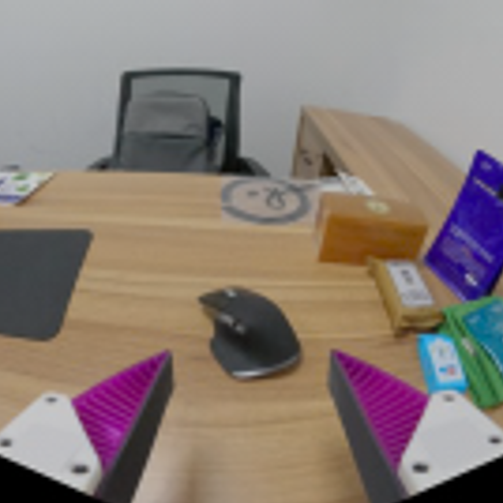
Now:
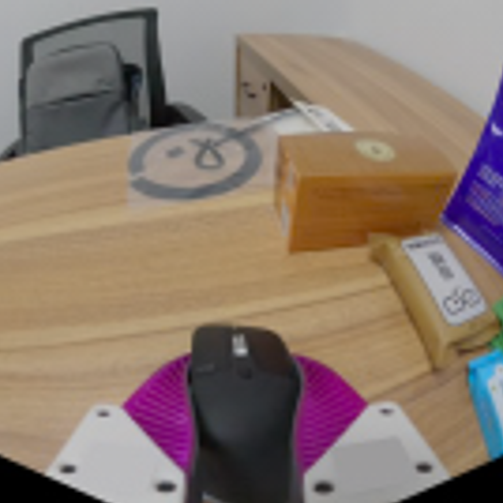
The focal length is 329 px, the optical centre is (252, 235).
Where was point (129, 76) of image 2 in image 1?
[212, 128]
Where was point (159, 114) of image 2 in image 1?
[231, 163]
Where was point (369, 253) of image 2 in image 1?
[367, 269]
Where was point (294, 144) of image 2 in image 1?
[329, 197]
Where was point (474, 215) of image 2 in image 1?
[444, 257]
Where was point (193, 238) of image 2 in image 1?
[261, 244]
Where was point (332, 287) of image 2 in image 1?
[340, 282]
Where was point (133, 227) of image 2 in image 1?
[224, 231]
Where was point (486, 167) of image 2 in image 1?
[454, 224]
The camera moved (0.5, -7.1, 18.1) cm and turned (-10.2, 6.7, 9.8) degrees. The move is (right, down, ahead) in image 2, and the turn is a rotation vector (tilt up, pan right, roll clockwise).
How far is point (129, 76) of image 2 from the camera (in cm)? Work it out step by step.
Match in image 1: (212, 128)
Lens distortion: too large to triangulate
Depth ≈ 72.0 cm
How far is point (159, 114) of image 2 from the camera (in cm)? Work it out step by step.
Match in image 1: (231, 163)
Lens distortion: too large to triangulate
Depth ≈ 83.9 cm
